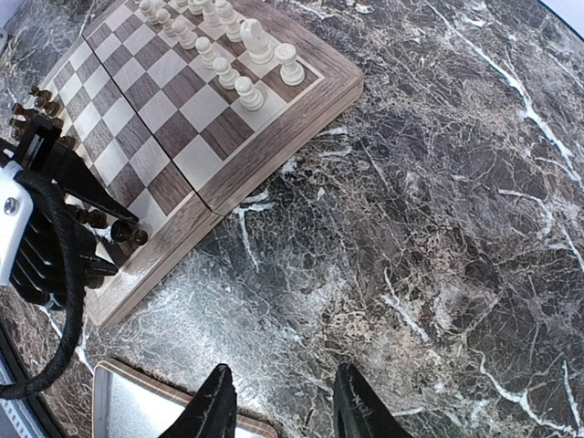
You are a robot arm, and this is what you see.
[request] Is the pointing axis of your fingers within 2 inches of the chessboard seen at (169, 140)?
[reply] No.
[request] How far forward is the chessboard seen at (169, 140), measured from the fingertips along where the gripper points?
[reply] About 6.3 inches.
